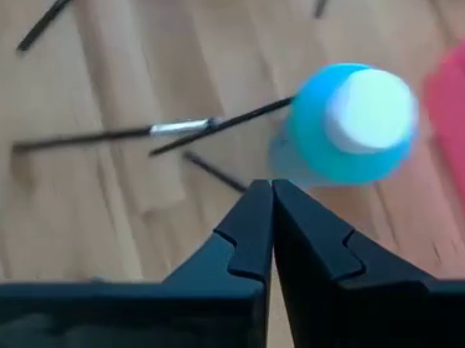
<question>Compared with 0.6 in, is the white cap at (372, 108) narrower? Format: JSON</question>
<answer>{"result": false}</answer>
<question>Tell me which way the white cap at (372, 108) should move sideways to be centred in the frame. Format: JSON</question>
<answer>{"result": "left"}</answer>
